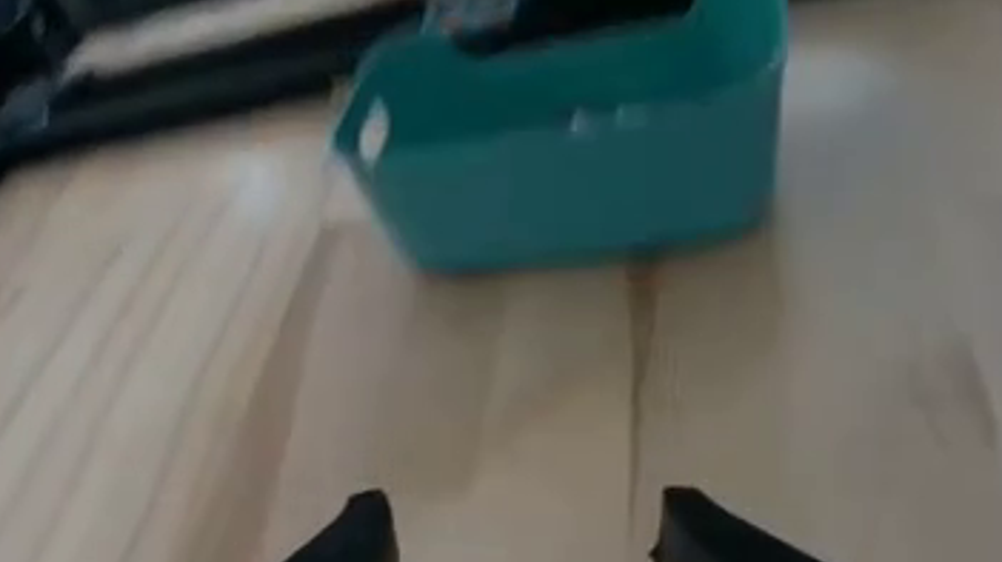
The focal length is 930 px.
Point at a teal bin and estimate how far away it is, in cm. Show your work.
Location: (578, 152)
Opposite edges: (360, 188), (781, 82)
Size in pixels = √((781 − 360)² + (188 − 82)²) = 434 px
Real size ≈ 13.6 cm
Distance from the camera = focal length × real size / size in pixels = 930 × 13.6 / 434 = 29.1 cm
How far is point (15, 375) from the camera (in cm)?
40.5
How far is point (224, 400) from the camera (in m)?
0.343
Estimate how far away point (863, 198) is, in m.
0.308
